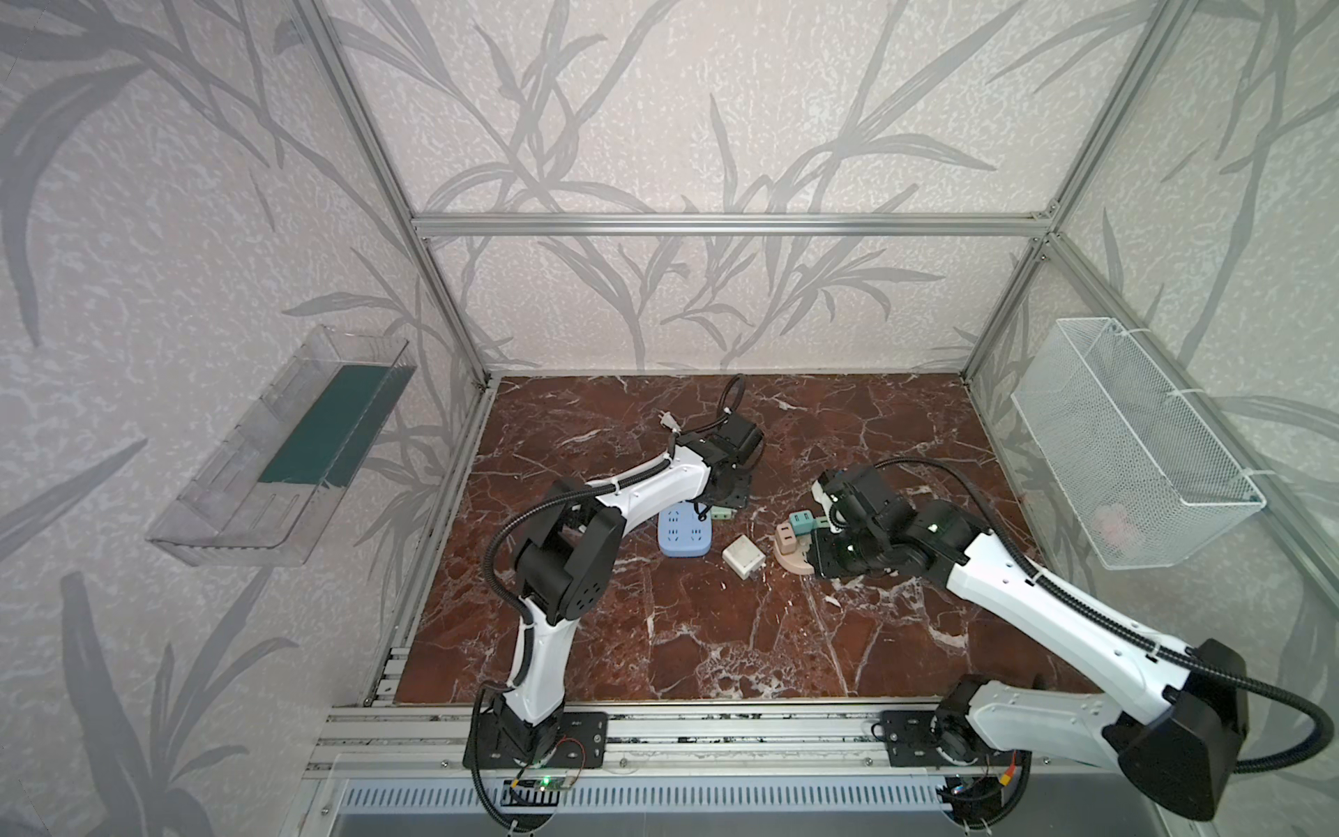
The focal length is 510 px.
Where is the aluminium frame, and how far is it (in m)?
(593, 742), 0.745 m
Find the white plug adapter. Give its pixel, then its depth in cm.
(743, 554), 91.5 cm
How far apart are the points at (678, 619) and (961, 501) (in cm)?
60.6
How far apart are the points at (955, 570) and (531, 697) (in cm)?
50.2
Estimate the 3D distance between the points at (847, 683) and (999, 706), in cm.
24.4
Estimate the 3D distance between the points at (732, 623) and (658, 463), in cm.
38.8
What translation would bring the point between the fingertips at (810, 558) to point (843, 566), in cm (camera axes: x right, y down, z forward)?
2.3, -1.7, -10.3
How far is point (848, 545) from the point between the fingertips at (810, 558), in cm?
13.5
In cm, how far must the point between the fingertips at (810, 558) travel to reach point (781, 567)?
15.7
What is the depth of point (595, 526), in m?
0.518
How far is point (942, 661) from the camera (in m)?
0.830
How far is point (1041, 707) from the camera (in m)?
0.558
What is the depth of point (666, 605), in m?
0.884
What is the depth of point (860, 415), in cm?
116.6
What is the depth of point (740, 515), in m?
0.999
